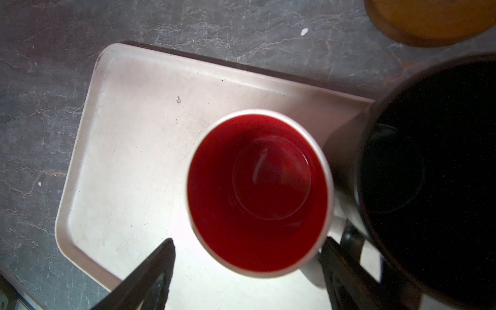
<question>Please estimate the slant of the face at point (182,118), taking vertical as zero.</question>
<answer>approx. 90 deg</answer>
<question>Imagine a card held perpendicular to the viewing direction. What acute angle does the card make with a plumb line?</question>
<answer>approx. 76 deg</answer>
